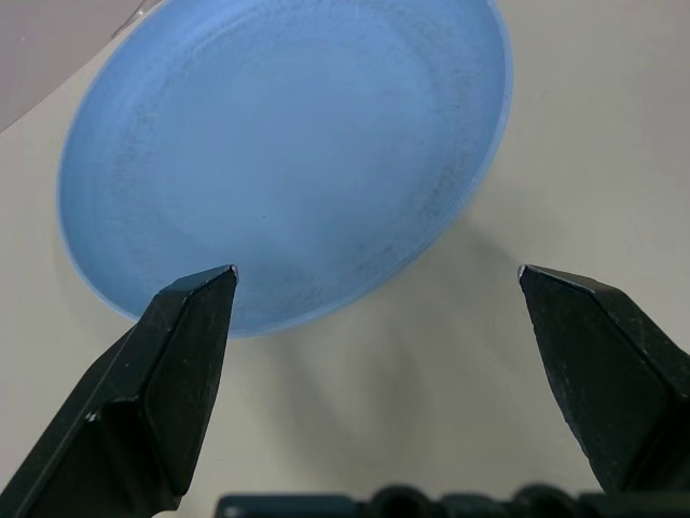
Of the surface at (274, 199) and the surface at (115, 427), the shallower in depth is the surface at (115, 427).
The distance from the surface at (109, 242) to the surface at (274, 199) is 8.4 cm.
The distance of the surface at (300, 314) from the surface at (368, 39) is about 13.9 cm.
